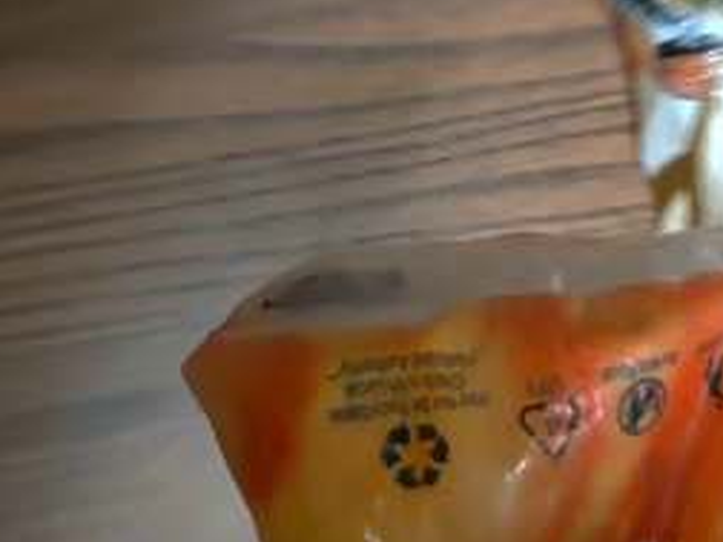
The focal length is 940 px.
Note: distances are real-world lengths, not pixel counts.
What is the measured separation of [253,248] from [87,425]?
5.6 centimetres

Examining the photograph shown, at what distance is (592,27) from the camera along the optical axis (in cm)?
18.5

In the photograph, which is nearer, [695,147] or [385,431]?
[385,431]

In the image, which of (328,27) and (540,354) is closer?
(540,354)

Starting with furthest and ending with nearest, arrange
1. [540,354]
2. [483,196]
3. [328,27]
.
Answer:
[483,196] > [328,27] > [540,354]

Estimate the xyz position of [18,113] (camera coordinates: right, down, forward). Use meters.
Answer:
(-0.062, -0.029, 0.181)

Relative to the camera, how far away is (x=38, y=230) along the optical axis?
0.193 meters

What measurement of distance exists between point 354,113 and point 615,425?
0.131 m

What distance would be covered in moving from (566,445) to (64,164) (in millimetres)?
144

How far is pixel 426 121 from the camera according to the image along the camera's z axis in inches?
7.52

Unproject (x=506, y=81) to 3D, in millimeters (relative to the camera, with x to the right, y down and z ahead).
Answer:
(30, -39, 189)

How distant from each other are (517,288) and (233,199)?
0.423 ft

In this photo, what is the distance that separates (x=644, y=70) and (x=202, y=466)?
13.4 cm

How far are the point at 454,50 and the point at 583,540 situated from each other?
0.134m

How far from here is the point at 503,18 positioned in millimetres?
183

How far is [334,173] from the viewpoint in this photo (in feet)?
0.636

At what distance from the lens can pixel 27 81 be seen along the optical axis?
179 mm

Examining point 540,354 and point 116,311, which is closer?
point 540,354

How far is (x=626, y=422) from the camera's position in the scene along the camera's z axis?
0.218 ft

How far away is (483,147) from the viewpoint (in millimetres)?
195

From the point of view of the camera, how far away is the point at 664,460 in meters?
0.067

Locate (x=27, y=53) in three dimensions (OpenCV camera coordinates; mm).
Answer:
(-59, -39, 176)

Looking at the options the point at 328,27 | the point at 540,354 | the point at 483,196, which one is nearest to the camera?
the point at 540,354
